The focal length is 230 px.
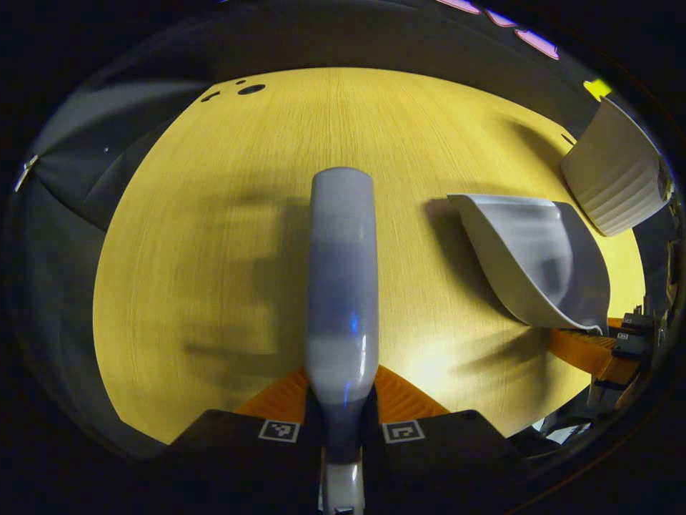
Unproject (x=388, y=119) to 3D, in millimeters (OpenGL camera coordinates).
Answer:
(58, 200, -239)

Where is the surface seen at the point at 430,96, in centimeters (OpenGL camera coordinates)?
(15.0, 31.7, -27.8)

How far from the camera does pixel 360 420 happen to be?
0.081 metres

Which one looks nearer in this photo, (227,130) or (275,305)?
(275,305)

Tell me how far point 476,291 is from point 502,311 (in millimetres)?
36

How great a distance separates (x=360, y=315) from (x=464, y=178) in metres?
0.207

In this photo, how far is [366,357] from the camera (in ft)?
0.297

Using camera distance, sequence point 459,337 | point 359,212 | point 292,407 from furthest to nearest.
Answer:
point 459,337 > point 359,212 > point 292,407

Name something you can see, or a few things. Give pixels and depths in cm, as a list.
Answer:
- broom (342,286): 9.8 cm

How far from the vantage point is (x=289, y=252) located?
17.4cm

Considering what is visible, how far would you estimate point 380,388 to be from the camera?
3.69 inches

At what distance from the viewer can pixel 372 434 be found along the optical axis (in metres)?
0.059

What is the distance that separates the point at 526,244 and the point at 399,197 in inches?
5.68

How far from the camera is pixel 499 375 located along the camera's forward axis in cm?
14.0

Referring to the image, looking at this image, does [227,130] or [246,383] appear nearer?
[246,383]

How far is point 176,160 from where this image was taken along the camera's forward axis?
0.216m

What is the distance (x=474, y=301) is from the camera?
16.3 cm

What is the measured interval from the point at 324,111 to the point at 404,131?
111 mm
